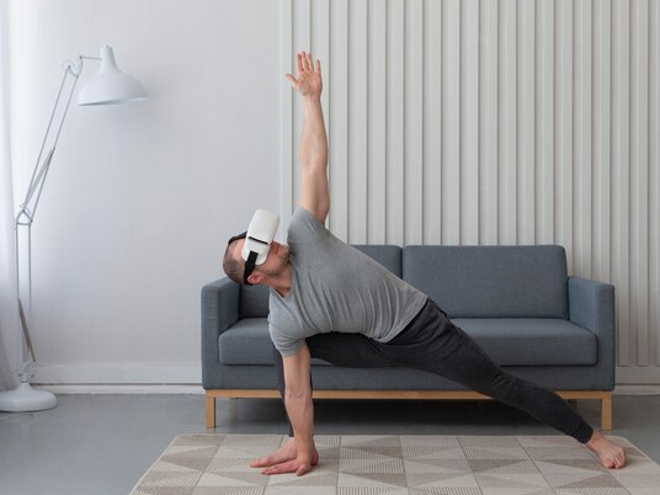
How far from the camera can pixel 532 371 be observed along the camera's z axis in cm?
405

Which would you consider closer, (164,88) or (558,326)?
(558,326)

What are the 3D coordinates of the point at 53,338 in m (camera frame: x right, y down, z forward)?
(-1.43, 0.47, 4.98)

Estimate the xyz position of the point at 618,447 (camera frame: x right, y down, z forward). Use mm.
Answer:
(1027, 712, 3452)

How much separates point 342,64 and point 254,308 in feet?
4.30

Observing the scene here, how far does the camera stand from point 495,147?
4.90 metres

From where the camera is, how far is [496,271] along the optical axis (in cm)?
462

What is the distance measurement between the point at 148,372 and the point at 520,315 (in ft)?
6.23

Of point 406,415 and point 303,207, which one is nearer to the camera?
point 303,207

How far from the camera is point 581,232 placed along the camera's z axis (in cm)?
490

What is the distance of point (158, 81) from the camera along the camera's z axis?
16.2ft

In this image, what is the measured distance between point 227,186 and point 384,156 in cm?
82

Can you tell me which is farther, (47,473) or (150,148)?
(150,148)

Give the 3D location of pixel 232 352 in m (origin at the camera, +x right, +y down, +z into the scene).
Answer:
(-0.41, 0.44, 4.04)

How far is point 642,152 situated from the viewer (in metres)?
4.90

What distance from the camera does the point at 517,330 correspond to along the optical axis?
4.07 meters

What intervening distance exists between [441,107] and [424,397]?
5.21 feet

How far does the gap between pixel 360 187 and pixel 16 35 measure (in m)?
1.93

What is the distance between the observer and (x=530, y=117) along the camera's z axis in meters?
4.89

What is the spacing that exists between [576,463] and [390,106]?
215cm

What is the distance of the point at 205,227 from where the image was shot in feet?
16.3

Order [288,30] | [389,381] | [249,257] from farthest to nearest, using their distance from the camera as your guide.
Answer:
1. [288,30]
2. [389,381]
3. [249,257]

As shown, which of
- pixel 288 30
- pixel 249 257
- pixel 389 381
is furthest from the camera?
pixel 288 30
